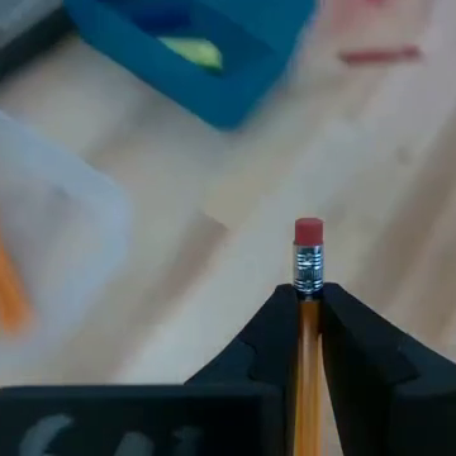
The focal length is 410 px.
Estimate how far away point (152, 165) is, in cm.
32.3
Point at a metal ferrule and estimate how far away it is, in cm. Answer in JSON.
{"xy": [308, 266], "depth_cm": 10.5}
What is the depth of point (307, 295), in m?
0.104
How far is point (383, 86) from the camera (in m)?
0.388
